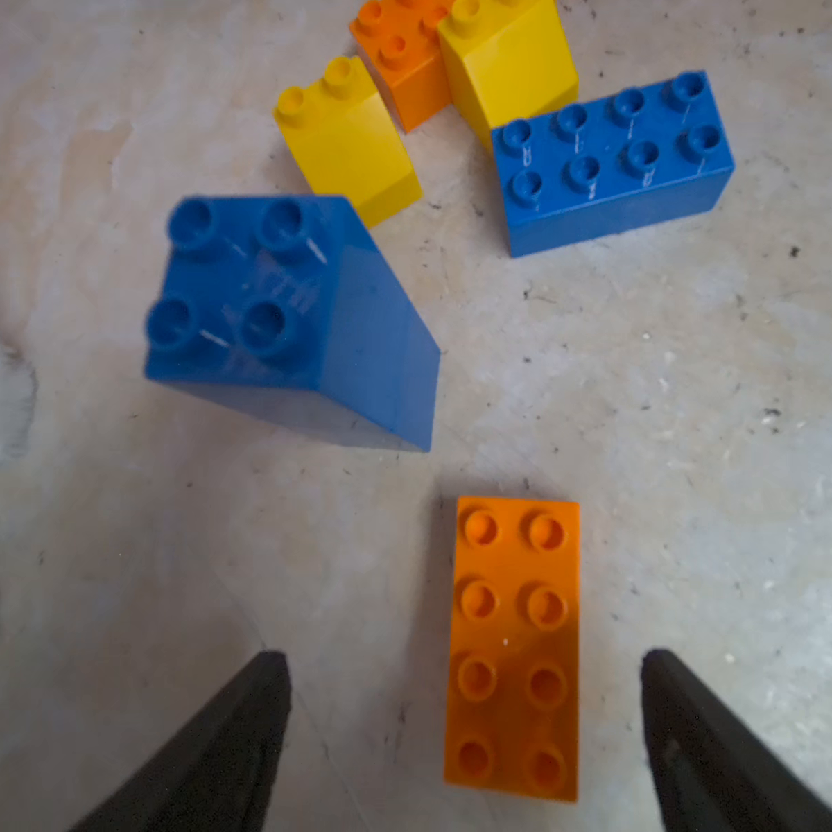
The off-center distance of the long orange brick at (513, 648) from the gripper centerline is 1.3 cm to the right.
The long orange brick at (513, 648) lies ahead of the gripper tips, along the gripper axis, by 1.5 cm.
